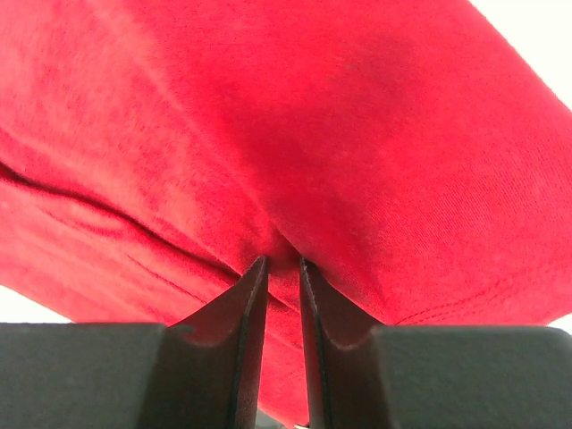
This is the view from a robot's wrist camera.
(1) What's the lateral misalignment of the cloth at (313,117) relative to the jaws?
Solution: 0.9 cm right or so.
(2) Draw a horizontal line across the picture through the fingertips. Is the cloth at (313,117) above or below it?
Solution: The cloth at (313,117) appears above the fingertips in the picture.
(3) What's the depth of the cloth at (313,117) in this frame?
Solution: Around 10.6 cm.
